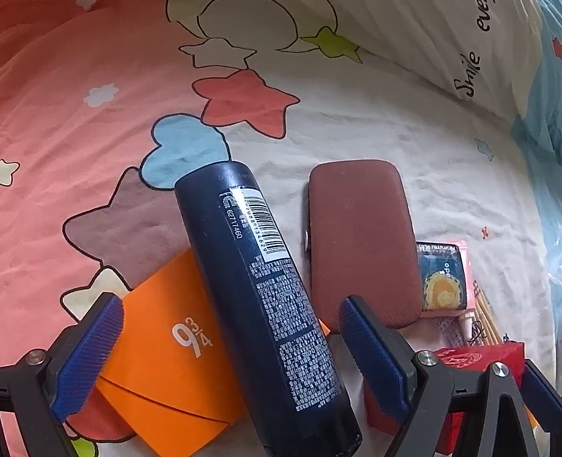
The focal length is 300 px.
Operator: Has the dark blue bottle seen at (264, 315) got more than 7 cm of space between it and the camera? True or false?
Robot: True.
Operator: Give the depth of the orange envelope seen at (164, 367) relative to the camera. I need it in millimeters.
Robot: Approx. 111 mm.
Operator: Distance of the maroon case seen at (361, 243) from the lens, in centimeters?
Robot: Approx. 15.9 cm.
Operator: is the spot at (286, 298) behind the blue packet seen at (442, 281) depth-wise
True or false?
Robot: False.
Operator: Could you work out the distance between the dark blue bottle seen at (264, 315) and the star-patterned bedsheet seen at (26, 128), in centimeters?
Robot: Approx. 22.2 cm.
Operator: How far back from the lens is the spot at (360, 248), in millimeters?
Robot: Approx. 158 mm.
